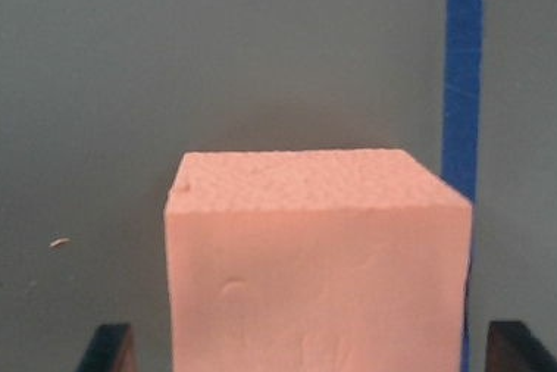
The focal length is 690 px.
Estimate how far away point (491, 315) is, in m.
0.202
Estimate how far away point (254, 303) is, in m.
0.133
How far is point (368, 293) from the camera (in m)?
0.133
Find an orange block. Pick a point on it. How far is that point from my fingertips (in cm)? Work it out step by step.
Where the fingertips would meet: at (309, 349), depth ≈ 15.9 cm
Orange block: at (318, 262), depth ≈ 13.1 cm
Forward = object depth - fingertip depth = 13.1 - 15.9 = -2.8 cm
Right of the fingertips ≈ 0.0 cm
Down from the fingertips ≈ -2.3 cm
Total distance = sqrt(forward^2 + right^2 + down^2) = sqrt((-2.8)^2 + 0.0^2 + (-2.3)^2) = 3.6 cm
